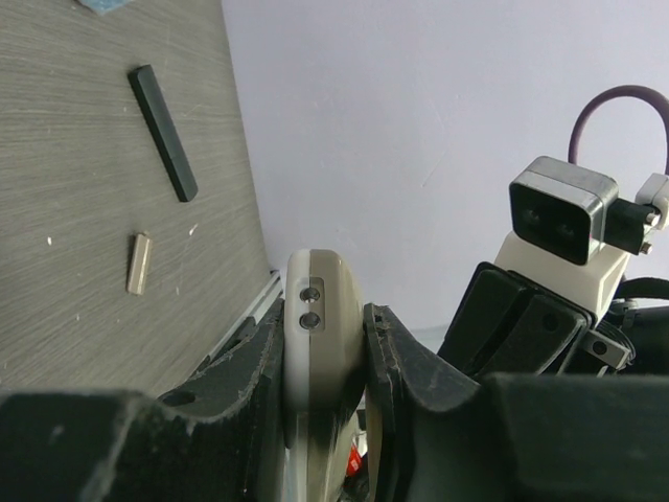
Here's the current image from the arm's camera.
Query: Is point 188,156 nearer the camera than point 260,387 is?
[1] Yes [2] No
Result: 2
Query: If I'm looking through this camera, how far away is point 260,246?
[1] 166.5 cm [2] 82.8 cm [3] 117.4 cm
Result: 2
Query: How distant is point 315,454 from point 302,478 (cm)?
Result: 0.8 cm
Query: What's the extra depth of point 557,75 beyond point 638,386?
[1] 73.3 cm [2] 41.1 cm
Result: 1
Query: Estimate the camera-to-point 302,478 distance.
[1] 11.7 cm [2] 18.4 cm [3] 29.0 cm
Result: 1
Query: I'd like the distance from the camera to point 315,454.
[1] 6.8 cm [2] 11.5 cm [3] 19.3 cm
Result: 2
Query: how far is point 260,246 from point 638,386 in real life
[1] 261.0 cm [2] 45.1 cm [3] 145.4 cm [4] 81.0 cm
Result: 4
